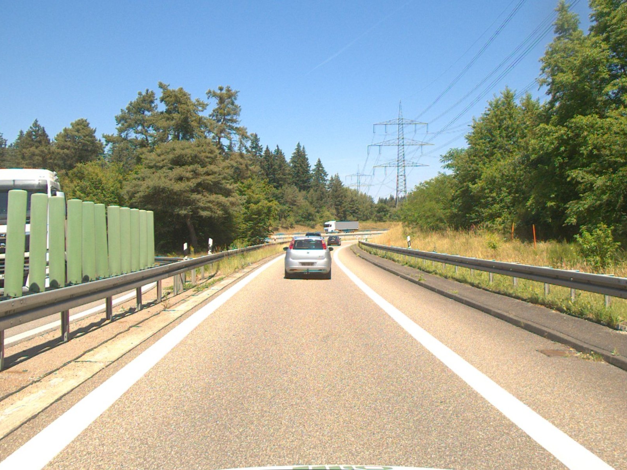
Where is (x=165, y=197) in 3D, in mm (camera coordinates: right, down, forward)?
(-10934, -2608, 46524)

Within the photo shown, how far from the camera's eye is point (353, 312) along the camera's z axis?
12652mm

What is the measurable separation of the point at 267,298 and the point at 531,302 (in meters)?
5.97

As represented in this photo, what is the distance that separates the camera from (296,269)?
69.1 ft

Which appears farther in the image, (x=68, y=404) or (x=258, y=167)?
(x=258, y=167)

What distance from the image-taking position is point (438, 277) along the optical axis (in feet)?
69.8

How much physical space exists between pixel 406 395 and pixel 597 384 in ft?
7.07

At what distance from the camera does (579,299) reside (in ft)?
37.2

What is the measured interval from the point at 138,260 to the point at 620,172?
65.4ft

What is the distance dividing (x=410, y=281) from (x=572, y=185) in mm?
11908

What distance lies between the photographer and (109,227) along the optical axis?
11.1 metres

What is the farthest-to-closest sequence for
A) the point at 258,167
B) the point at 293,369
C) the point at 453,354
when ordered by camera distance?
the point at 258,167
the point at 453,354
the point at 293,369

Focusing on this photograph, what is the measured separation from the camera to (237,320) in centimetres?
1120

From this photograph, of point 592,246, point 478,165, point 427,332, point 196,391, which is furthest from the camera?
point 478,165

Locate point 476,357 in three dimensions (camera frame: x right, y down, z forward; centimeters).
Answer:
(207, 148, 806)

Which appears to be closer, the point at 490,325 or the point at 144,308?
the point at 490,325

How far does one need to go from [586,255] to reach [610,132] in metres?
8.28

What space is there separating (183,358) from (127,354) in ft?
2.62

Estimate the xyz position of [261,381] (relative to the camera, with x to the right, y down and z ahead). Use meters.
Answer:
(-0.55, 1.49, 6.75)

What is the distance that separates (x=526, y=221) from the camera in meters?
33.4

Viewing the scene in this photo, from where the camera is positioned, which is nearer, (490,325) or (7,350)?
(7,350)

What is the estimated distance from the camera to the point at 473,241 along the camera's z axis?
34.9m

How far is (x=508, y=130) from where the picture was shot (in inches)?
1725
